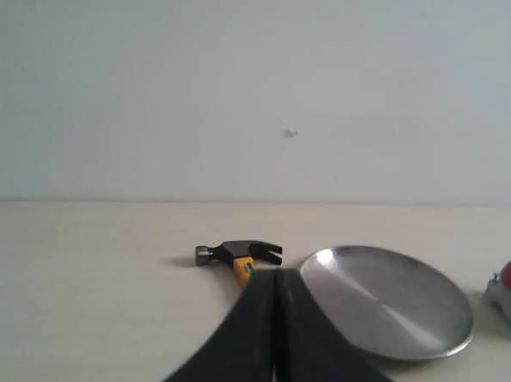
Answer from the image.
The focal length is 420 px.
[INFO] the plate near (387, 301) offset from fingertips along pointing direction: 0.32m.
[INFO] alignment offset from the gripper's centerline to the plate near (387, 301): Right 0.13m, down 0.23m.
